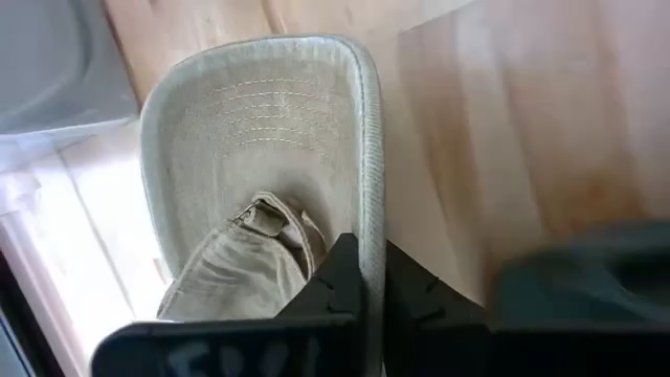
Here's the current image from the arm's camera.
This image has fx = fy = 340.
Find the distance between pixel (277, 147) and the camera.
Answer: 17.4cm
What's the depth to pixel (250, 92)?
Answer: 16.5cm
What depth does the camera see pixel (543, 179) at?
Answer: 19.9cm
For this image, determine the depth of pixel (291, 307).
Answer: 6.3cm
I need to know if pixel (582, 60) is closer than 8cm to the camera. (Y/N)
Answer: N
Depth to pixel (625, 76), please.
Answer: 17.9cm
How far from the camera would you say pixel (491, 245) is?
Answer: 21.1cm
